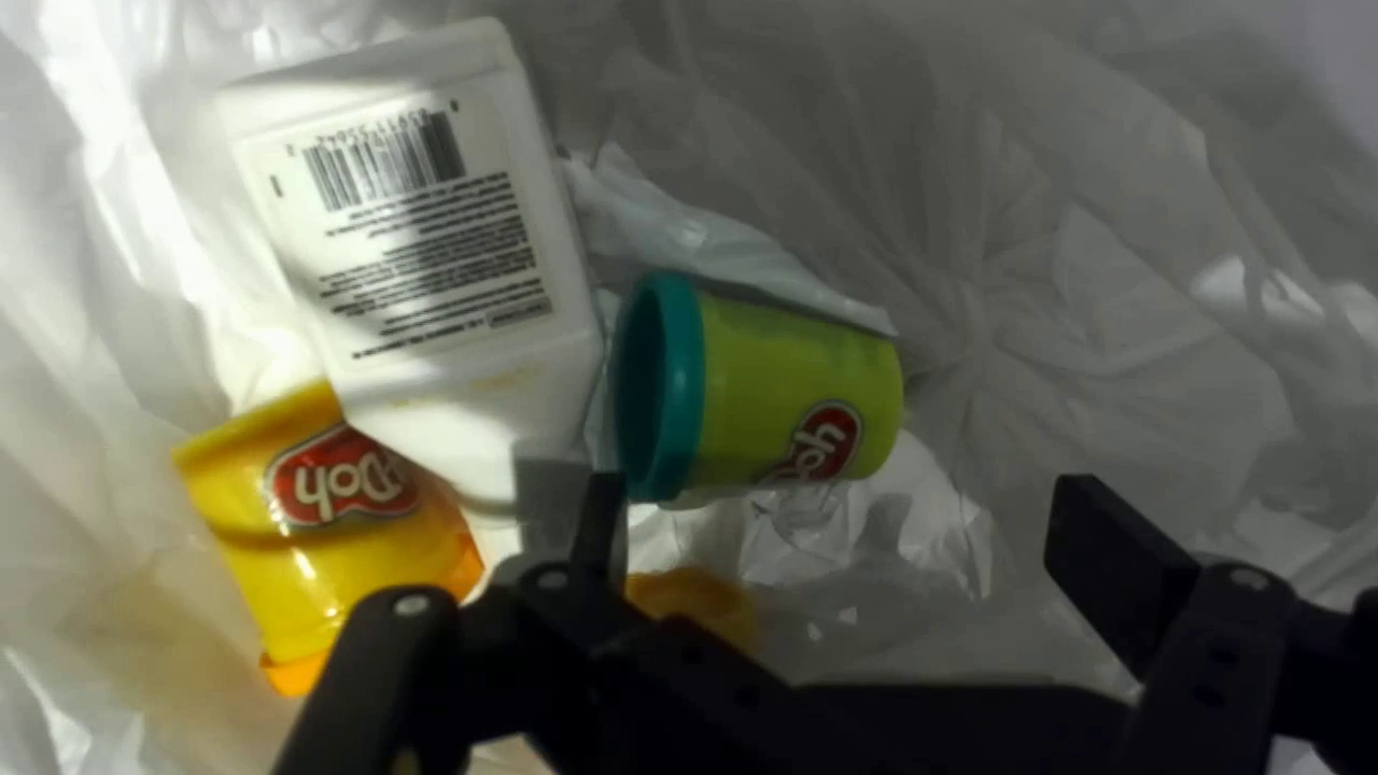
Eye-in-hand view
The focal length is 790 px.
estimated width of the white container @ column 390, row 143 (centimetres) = 5.4
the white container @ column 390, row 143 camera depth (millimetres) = 141
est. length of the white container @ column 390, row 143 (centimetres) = 9.0
